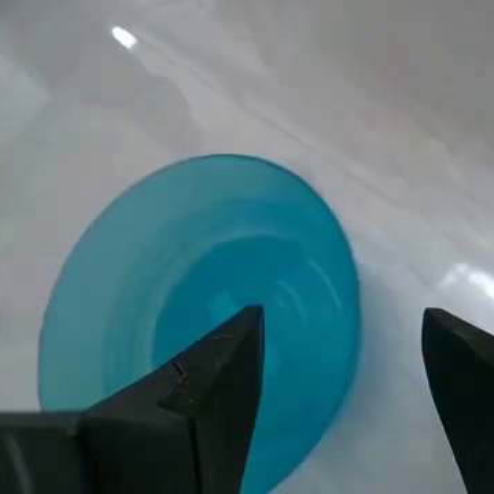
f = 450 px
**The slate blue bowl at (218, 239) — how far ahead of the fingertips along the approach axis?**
0.081m

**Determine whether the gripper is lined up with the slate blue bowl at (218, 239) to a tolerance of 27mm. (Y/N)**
N

